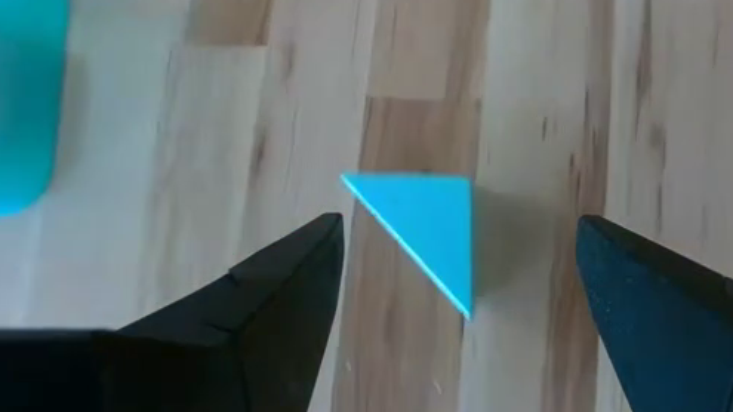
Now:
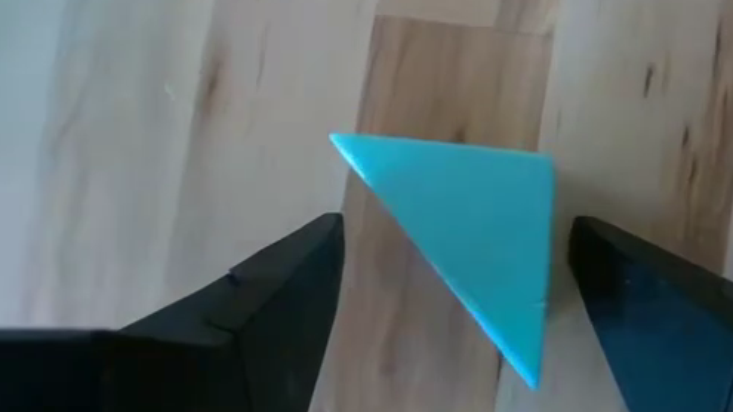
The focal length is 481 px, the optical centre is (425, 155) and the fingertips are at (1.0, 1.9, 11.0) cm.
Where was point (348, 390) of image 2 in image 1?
[363, 353]
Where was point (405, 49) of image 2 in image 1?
[386, 118]
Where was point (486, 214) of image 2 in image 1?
[434, 215]
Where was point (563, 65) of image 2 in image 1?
[489, 122]
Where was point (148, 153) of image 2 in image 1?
[219, 202]
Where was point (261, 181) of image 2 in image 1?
[296, 213]
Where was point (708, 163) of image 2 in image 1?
[587, 179]
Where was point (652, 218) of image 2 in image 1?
[555, 217]
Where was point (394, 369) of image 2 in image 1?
[392, 337]
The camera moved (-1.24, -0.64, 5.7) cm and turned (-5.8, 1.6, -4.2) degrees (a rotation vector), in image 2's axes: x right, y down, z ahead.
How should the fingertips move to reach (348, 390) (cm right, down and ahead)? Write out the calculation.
In image 1: (363, 353)
Lens distortion: small
Without the rotation = (363, 353) rotated by (5.8, -1.6, 4.2) degrees = (340, 294)
Shift in y = 294 − 390 = -96 px
Pixels from centre = 294 − 155 = 139 px
Depth = (focal length × move down − pixels from centre × move ahead) ÷ shift = (481 × (-0.64) − 139 × 5.7) ÷ (-96) = (-307.84 − 792.3) ÷ (-96) = -1100.14 ÷ (-96) = 11.5 cm
Right of the camera = (x − centre x) × depth ÷ focal length = (348 − 425) × 11.5 ÷ 481 = -1.8 cm
Down from the camera = (y − centre y) × depth ÷ focal length = (390 − 155) × 11.5 ÷ 481 = 5.6 cm
Offset = (right, down, depth) − fingertips = (-1.8, 5.6, 11.5) − (1.0, 1.9, 11.0) = (-2.8, 3.7, 0.5) cm
Between the fingers? no
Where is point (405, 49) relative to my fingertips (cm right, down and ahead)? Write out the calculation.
In image 1: (386, 118)
Lens distortion: small
Without the rotation = (386, 118) rotated by (5.8, -1.6, 4.2) degrees = (376, 65)
Shift in x = 376 − 405 = -29 px
Pixels from centre = 376 − 425 = -49 px
Depth = (focal length × move right − pixels from centre × move ahead) ÷ shift = (481 × (-1.24) − (-49) × 5.7) ÷ (-29) = (-596.44 − (-279.3)) ÷ (-29) = -317.14 ÷ (-29) = 10.9 cm
Right of the camera = (x − centre x) × depth ÷ focal length = (405 − 425) × 10.9 ÷ 481 = -0.5 cm
Down from the camera = (y − centre y) × depth ÷ focal length = (49 − 155) × 10.9 ÷ 481 = -2.4 cm
Offset = (right, down, depth) − fingertips = (-0.5, -2.4, 10.9) − (1.0, 1.9, 11.0) = (-1.5, -4.3, -0.1) cm
Between the fingers? no
